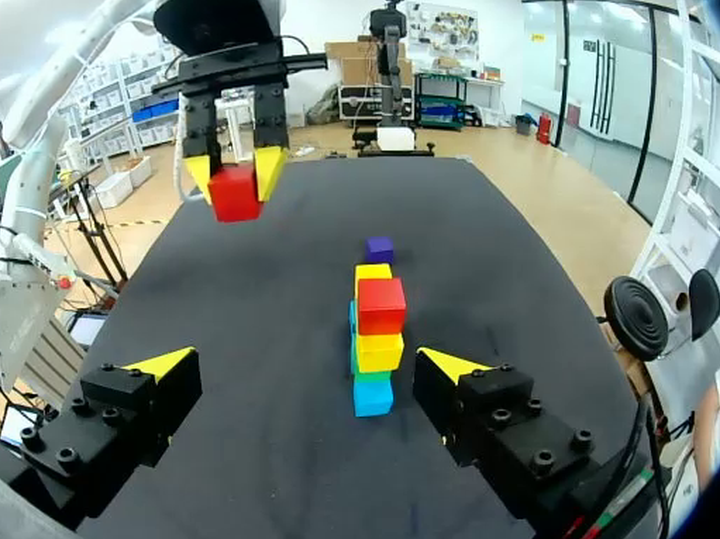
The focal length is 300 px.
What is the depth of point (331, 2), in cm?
303.5
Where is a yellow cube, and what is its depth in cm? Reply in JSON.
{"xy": [379, 351], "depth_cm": 19.6}
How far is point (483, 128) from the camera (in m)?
3.597
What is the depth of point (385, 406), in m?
0.220
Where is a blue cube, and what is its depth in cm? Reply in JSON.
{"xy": [372, 396], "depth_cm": 22.0}
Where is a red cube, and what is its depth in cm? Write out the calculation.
Pixel: (382, 300)
Edges: (380, 279), (382, 334)
Size in pixels = sqrt((382 - 380)^2 + (334 - 279)^2) = 55 px
True size ≈ 3.8 cm
Depth = focal length * true size / size in pixels = 300 * 3.8 / 55 = 20.7 cm
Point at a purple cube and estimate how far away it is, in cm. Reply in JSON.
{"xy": [379, 248], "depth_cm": 37.8}
